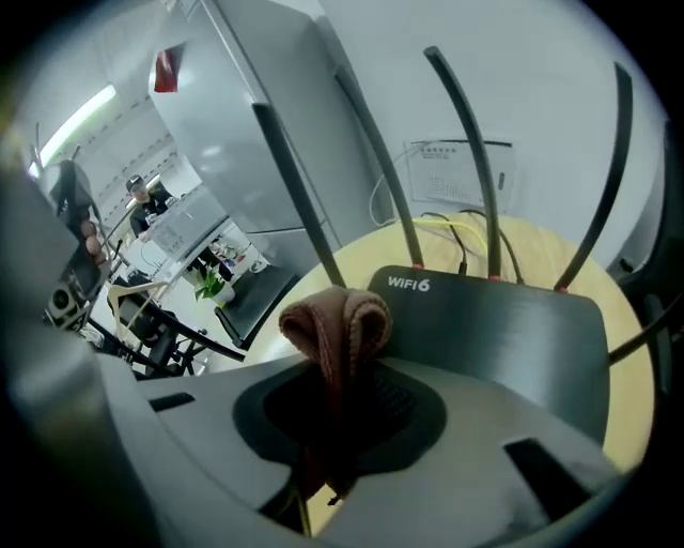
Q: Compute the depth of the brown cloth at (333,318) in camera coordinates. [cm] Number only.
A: 8.7
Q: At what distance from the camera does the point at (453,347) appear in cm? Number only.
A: 9.9
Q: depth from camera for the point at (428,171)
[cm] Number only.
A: 42.7
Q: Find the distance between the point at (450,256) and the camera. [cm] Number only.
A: 20.0
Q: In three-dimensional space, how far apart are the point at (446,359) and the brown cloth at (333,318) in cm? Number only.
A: 8.8
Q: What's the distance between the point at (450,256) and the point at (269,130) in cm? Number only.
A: 24.1
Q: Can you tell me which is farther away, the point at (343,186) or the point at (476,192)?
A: point at (343,186)
